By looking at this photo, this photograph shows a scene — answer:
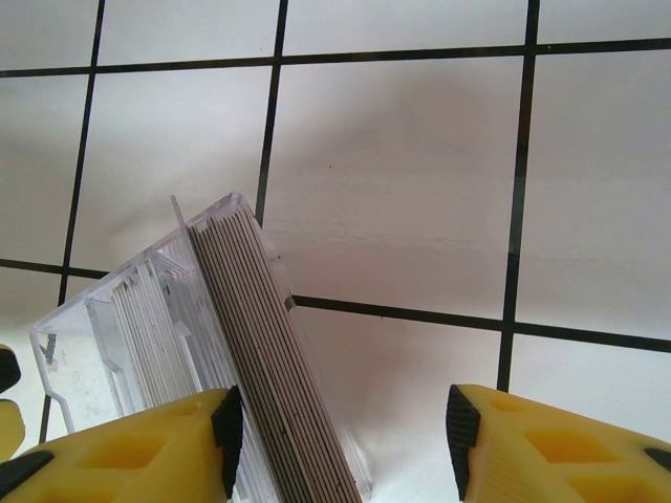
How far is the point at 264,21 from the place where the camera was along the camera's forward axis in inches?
7.05

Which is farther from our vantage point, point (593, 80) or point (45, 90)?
point (45, 90)

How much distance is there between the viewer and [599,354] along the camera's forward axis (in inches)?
5.37

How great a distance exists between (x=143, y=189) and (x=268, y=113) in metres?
0.07

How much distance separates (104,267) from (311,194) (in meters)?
0.11

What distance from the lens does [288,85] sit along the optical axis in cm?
17.4

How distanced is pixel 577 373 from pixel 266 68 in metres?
0.17

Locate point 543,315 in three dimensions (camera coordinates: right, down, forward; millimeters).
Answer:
(72, 21, 142)

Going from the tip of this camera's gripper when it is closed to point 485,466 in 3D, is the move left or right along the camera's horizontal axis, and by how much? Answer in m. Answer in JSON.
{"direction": "right", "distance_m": 0.024}

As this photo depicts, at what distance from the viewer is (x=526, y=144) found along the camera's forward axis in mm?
147

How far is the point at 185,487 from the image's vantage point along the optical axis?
6.3 cm

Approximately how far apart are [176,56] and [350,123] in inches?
3.63

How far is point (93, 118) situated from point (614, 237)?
0.753 feet

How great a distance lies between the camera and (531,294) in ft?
0.47

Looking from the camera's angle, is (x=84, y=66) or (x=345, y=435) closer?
(x=345, y=435)

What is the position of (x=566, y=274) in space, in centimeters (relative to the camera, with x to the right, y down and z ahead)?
(7.9, 0.6, 14.1)

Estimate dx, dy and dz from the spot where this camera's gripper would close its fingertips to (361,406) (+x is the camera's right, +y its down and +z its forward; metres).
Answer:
(0.008, 0.022, 0.063)

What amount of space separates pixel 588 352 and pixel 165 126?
194 mm

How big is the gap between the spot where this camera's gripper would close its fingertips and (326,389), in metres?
0.07

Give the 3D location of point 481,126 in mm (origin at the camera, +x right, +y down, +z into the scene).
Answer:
(54, -48, 152)

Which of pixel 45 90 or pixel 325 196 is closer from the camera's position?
pixel 325 196

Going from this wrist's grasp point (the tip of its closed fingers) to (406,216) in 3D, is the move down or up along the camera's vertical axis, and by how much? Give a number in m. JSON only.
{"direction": "up", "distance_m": 0.049}

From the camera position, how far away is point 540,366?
141mm

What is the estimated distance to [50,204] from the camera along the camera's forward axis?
20.4cm

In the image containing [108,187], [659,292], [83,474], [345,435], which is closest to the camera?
[83,474]

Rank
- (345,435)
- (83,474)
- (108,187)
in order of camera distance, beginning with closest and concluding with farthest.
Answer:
(83,474), (345,435), (108,187)

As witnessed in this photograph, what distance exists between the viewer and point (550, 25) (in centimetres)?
14.7
